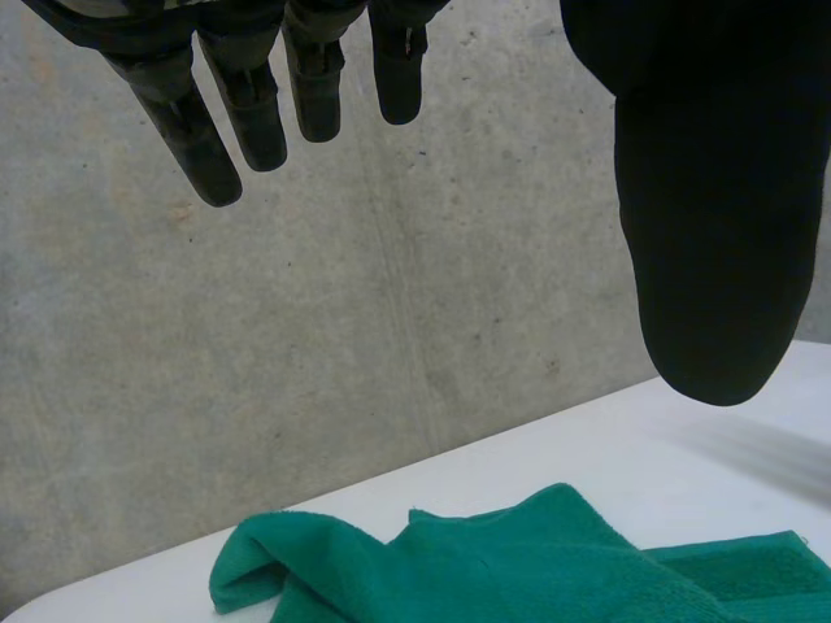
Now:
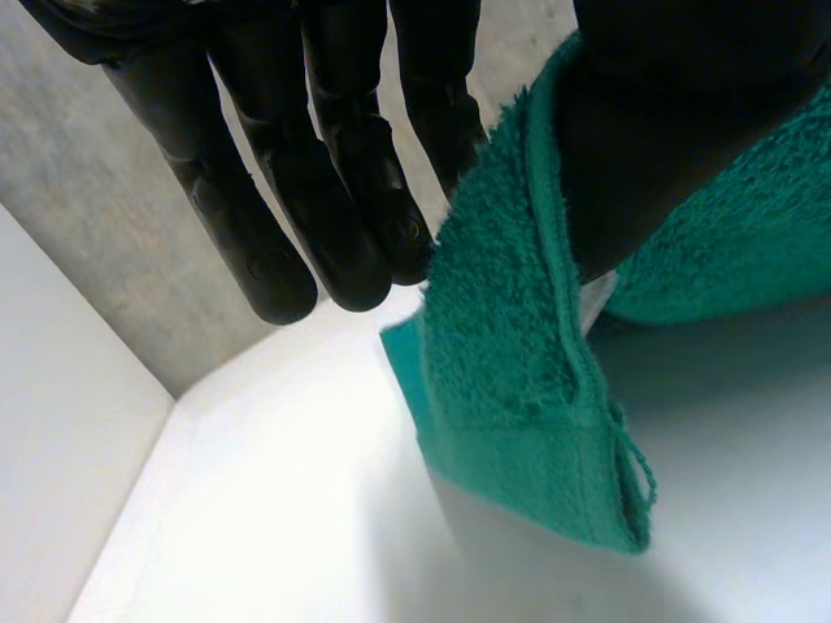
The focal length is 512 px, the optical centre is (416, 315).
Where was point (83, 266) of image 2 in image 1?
out of view
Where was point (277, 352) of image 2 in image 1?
[137, 596]
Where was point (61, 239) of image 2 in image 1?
out of view
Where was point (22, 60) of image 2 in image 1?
out of view
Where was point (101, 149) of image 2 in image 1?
[38, 339]
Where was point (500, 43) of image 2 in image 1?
[449, 334]
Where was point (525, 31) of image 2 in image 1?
[472, 329]
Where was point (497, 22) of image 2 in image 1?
[450, 317]
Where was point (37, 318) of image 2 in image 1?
out of view
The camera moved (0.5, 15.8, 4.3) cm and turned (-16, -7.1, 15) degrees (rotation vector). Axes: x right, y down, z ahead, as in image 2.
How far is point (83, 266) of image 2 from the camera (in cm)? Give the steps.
Same point in image 1: out of view, so can't triangulate
Depth ~ 63.2 cm
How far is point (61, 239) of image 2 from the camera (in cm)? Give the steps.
Same point in image 1: out of view, so can't triangulate
Depth ~ 61.8 cm
